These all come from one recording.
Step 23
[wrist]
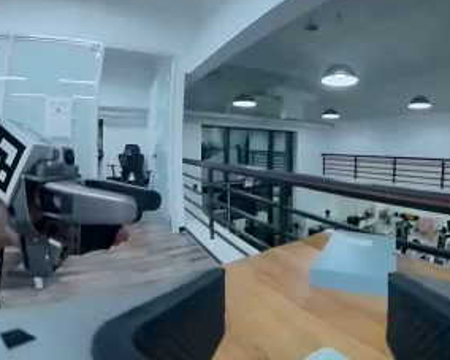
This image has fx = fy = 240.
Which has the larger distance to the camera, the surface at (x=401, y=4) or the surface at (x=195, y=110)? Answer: Seen from the camera, of the surface at (x=401, y=4) and the surface at (x=195, y=110) the further one is the surface at (x=195, y=110).
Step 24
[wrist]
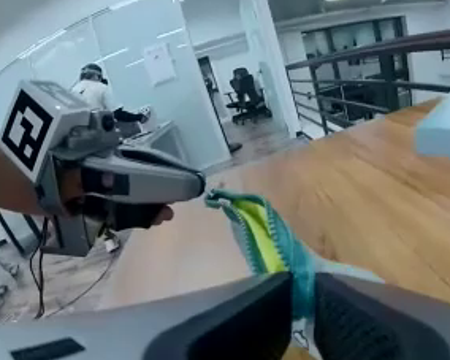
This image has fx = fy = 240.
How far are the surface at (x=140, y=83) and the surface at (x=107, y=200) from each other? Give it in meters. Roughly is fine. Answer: Measured point to point, the surface at (x=140, y=83) and the surface at (x=107, y=200) are 3.0 metres apart.
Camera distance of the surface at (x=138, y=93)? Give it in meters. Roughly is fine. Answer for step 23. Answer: The depth of the surface at (x=138, y=93) is 5.2 metres.
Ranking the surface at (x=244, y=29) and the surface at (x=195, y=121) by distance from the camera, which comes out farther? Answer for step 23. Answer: Of the pair the surface at (x=244, y=29) and the surface at (x=195, y=121), the one farther out is the surface at (x=195, y=121).
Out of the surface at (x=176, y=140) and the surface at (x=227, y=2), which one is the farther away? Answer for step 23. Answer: Between the surface at (x=176, y=140) and the surface at (x=227, y=2), the greater distance from the camera belongs to the surface at (x=176, y=140).
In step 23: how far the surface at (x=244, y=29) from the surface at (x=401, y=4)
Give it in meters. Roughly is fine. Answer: Going straight from the surface at (x=244, y=29) to the surface at (x=401, y=4) covers 2.6 metres.
